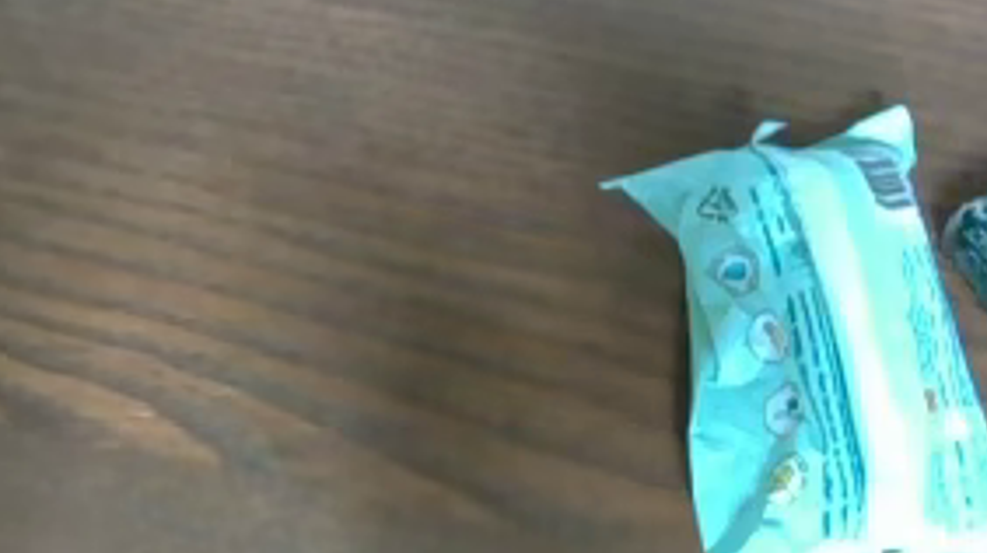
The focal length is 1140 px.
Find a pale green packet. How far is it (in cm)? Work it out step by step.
Pixel: (852, 502)
Opposite edges: (695, 411), (955, 342)
Size in pixels = √((955 - 695)² + (411 - 342)²) = 269 px
Actual size ≈ 6.0 cm
Distance from the camera = focal length · actual size / size in pixels = 1140 · 6.0 / 269 = 25.4 cm
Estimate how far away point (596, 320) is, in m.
0.302
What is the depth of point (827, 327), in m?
0.258
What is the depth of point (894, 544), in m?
0.248
